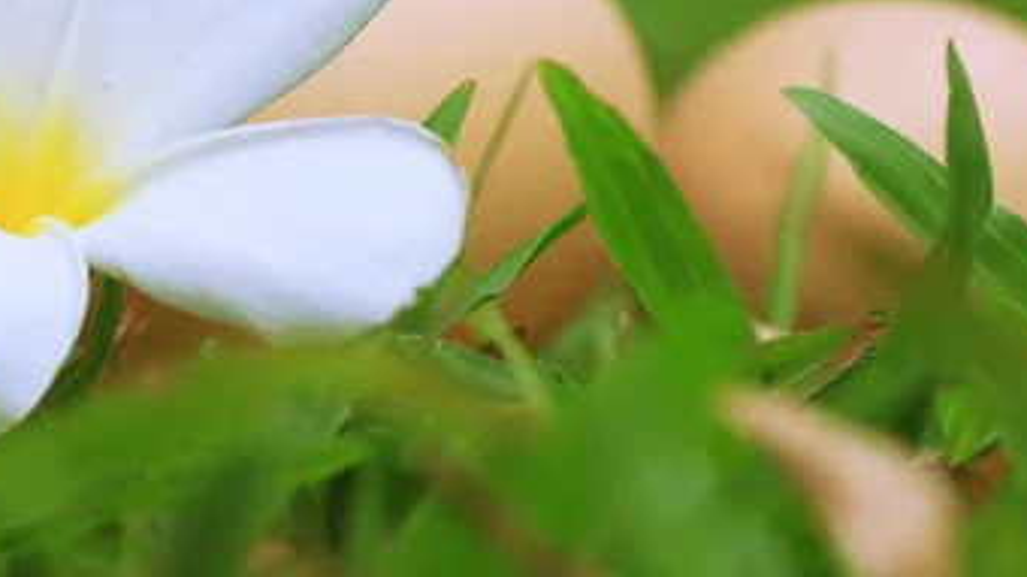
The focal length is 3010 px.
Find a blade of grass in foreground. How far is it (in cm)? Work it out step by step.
Location: (647, 222)
Endpoints: (545, 64), (744, 370)
Size in the image = sqrt((744 - 545)^2 + (370 - 64)^2) = 365 px
Actual size: about 2.8 cm
Depth = focal length * actual size / size in the image = 3010 * 2.8 / 365 = 23.1 cm
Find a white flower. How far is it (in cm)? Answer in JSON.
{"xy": [46, 52], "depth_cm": 21.5}
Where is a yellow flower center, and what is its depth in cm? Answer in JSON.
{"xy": [22, 173], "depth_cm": 21.1}
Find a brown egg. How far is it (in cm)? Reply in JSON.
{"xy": [481, 40], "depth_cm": 27.3}
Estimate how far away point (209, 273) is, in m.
0.193
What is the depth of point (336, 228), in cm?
19.4
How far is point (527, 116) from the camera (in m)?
0.266
